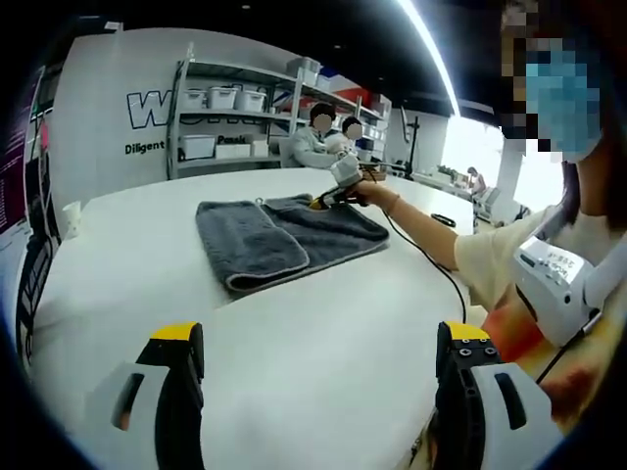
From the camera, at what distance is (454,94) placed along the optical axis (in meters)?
2.744

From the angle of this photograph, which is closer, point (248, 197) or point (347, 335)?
point (347, 335)

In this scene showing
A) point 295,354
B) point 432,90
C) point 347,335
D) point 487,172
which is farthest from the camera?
point 487,172

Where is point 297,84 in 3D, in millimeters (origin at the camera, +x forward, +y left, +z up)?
(2225, 269, 1985)

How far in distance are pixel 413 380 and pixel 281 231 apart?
34.5cm

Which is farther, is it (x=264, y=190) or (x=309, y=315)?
(x=264, y=190)

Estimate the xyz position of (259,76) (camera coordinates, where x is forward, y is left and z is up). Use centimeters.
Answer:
(202.5, 75.3, 202.6)

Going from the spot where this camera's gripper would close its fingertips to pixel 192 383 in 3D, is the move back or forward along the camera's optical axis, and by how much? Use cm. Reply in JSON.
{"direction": "back", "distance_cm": 6.8}

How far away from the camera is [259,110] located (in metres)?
2.069

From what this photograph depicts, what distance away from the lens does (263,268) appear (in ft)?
0.997

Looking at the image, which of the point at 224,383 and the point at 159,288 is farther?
the point at 159,288

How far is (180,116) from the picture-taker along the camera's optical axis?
5.837 ft

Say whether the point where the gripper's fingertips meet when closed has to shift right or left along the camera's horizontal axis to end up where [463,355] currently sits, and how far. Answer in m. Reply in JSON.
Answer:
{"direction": "right", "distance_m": 0.068}

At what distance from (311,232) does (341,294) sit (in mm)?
193

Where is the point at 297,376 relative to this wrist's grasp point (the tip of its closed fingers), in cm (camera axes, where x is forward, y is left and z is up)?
(4.7, 1.8, -9.2)

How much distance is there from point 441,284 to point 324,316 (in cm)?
25.0

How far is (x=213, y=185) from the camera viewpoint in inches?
30.76

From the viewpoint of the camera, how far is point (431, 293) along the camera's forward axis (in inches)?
12.55

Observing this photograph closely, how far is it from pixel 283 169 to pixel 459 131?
5.814 m

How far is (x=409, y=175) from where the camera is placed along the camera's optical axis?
2155 mm

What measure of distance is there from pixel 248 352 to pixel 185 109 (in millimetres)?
2228

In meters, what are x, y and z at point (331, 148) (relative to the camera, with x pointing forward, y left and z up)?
(2.033, -0.146, 0.895)

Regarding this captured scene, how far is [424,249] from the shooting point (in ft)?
1.455

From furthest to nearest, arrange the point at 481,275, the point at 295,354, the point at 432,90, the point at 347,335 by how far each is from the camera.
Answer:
1. the point at 432,90
2. the point at 481,275
3. the point at 347,335
4. the point at 295,354

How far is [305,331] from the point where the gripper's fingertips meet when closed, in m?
0.124

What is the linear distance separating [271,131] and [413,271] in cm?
319.5

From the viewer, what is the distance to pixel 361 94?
168.01 inches
